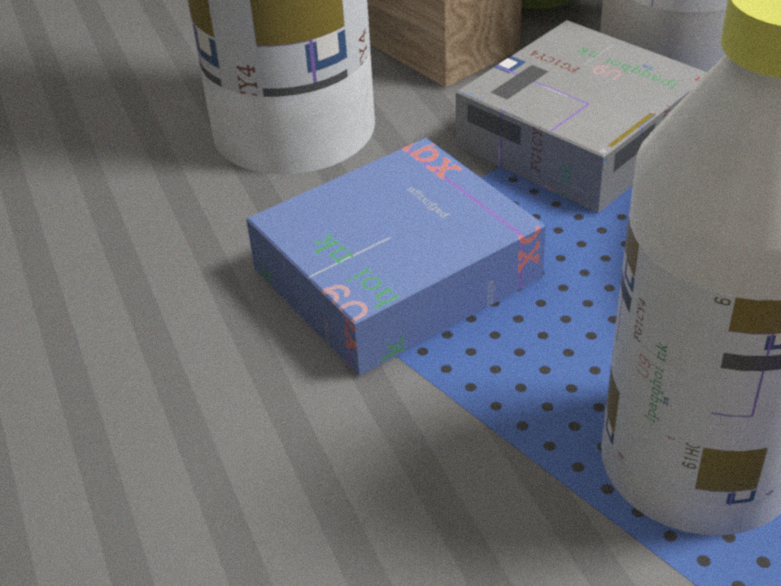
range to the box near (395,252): 16.1 in
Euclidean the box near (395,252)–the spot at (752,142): 6.7 in
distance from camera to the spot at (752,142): 10.4 in
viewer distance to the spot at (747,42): 10.1 in
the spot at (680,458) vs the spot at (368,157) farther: the spot at (368,157)
